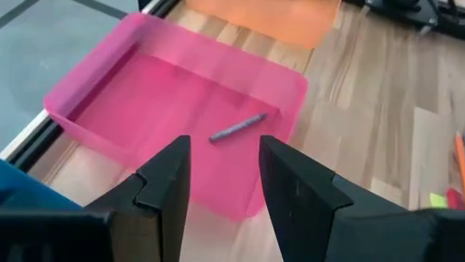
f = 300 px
Is the grey crayon located at column 259, row 117 less than 200 millimeters away from the gripper tips or not? (yes/no)
Answer:
No
Side offset from my fingertips to the pencil located at column 459, row 146? No need to be exact.
Answer:
328 millimeters right
Forward gap along the tool axis between gripper tips and the pencil located at column 459, row 146? No need to be exact.
Answer:
249 millimeters
